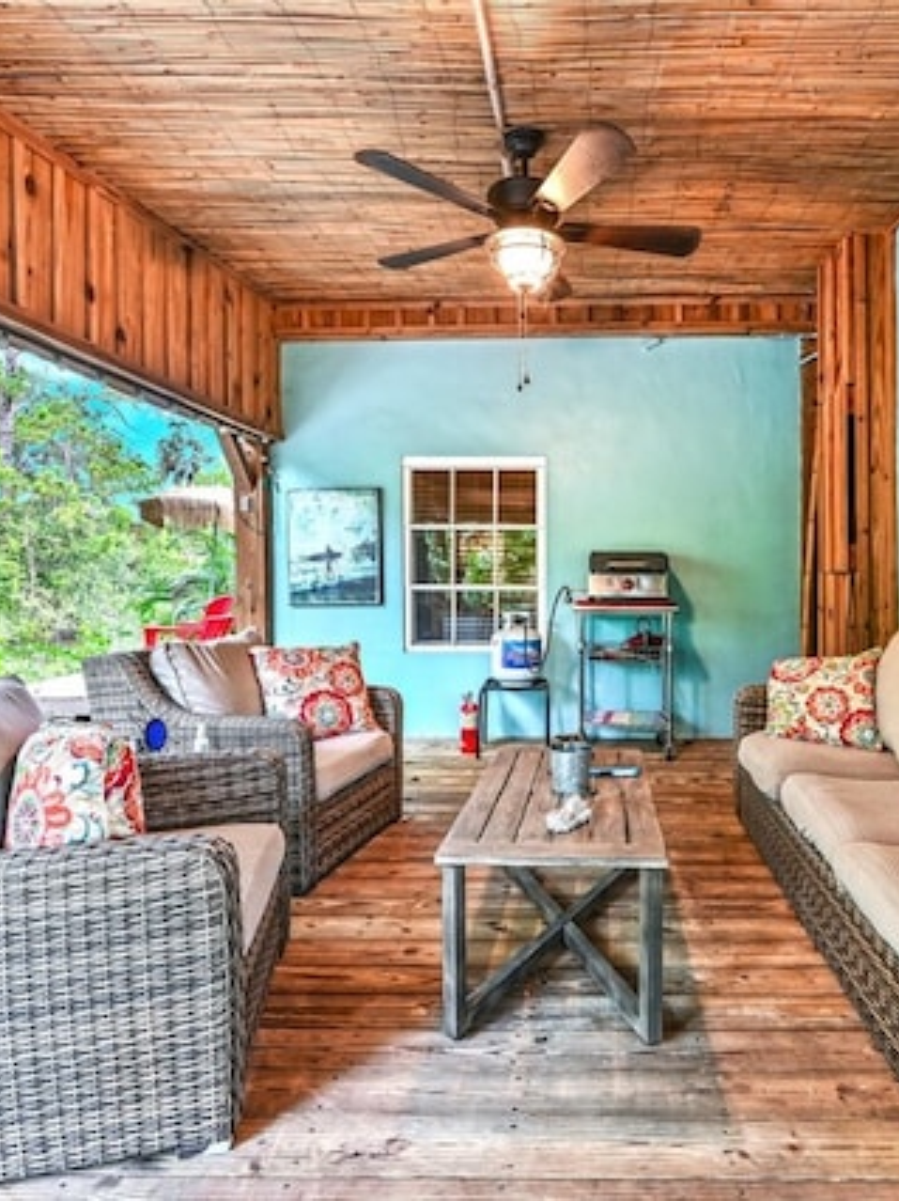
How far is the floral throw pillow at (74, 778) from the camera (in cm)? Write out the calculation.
Opposite edges: (8, 798), (144, 799)
True size ~ 30.0 cm
Apparent size = sqrt((144 - 8)**2 + (799 - 798)**2) = 136 px
Focal length ~ 800 px
Depth = focal length * true size / apparent size = 800 * 30.0 / 136 = 176.5 cm
